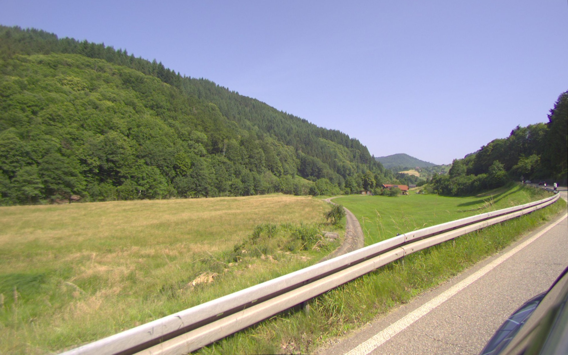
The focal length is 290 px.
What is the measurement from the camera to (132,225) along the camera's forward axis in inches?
1967

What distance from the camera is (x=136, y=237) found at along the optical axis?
41247 mm

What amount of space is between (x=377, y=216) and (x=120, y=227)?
59726mm

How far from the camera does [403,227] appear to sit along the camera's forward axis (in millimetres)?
53914

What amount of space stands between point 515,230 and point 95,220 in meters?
67.3

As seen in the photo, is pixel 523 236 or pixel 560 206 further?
pixel 560 206

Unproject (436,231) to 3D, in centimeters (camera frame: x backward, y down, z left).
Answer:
(-4294, 807, -2286)

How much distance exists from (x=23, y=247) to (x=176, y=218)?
27.9 metres

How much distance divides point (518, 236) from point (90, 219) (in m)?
70.0

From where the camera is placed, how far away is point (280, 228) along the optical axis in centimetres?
3317

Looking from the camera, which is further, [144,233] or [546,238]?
[144,233]

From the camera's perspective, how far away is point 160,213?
241ft

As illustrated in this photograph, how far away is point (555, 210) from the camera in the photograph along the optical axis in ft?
45.0

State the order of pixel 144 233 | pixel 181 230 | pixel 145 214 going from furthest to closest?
pixel 145 214 > pixel 181 230 > pixel 144 233

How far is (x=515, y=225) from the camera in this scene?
8.21 meters

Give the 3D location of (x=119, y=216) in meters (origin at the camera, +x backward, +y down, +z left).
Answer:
(-65.99, 9.13, 36.19)

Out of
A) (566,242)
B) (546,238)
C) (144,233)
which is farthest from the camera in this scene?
(144,233)

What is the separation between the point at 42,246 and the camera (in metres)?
34.3

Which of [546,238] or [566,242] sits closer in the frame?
[566,242]

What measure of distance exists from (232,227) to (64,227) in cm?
2860

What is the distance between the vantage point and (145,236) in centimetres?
4198

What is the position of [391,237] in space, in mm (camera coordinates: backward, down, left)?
(-42227, 8746, -16057)

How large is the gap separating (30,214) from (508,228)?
81446mm
